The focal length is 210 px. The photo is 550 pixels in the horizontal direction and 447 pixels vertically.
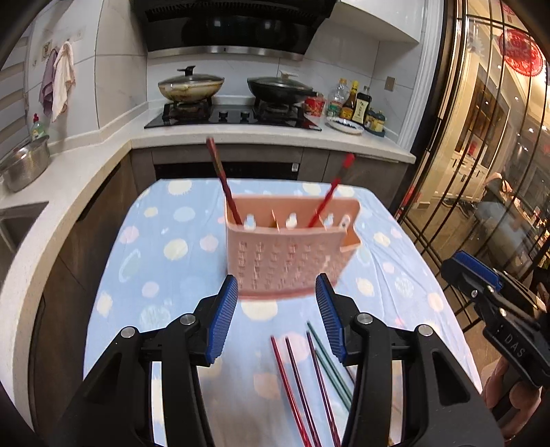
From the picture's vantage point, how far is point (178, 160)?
723 millimetres

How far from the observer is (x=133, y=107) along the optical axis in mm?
805

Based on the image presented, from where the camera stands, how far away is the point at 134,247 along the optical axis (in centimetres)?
33.4

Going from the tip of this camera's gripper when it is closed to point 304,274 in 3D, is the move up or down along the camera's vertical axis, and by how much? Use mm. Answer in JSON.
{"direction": "down", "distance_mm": 37}

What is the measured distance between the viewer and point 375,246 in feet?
1.446

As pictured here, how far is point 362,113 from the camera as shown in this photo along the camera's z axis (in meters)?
1.011

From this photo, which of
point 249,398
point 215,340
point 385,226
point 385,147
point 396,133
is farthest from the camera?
point 396,133

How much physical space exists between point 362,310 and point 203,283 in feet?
0.873

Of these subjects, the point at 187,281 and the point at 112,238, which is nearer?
the point at 187,281

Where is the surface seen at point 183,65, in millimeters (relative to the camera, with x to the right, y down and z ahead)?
(-529, -909, 883)

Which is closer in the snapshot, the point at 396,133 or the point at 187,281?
the point at 187,281

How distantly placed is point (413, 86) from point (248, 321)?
1.309 meters

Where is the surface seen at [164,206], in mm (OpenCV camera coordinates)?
(-252, -37, 432)

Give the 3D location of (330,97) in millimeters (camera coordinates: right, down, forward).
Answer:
(359, -822, 1181)

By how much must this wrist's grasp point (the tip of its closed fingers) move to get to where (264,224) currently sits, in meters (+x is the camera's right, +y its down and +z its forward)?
(-0.015, -0.034, 0.158)

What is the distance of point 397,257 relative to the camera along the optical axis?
423mm

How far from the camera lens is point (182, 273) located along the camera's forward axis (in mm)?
318

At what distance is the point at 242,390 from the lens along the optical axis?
0.201 m

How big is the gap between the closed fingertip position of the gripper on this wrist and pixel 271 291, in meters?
0.185

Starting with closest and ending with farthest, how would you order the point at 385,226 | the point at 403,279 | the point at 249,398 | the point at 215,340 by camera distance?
the point at 215,340 < the point at 249,398 < the point at 403,279 < the point at 385,226

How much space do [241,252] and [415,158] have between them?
1.116 m

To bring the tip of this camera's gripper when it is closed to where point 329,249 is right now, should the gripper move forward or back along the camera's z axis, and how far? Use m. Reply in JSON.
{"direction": "forward", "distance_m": 0.128}

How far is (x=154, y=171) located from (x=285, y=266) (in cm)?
72.0

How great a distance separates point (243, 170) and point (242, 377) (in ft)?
2.420

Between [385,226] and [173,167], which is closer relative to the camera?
[385,226]

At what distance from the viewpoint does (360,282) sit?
0.360 m

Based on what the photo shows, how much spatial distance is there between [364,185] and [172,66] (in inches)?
50.28
